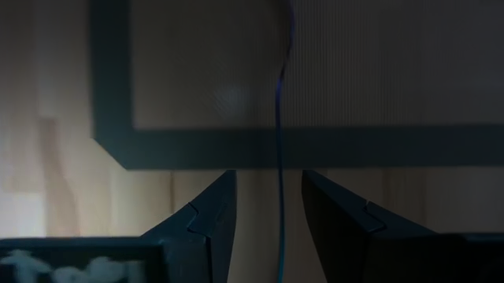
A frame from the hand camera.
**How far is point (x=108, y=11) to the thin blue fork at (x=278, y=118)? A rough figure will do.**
Approximately 122 millimeters

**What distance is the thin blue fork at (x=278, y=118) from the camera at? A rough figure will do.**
Approximately 153 millimeters

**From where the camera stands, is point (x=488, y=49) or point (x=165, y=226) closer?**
Point (x=165, y=226)

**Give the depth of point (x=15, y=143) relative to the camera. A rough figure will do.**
Approximately 161 millimeters

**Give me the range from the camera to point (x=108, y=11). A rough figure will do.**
Approximately 155 millimeters

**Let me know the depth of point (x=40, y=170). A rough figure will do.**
Approximately 161 millimeters

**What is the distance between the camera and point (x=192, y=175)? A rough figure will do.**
Approximately 157 millimeters

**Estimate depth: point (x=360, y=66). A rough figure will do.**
Approximately 150 millimeters

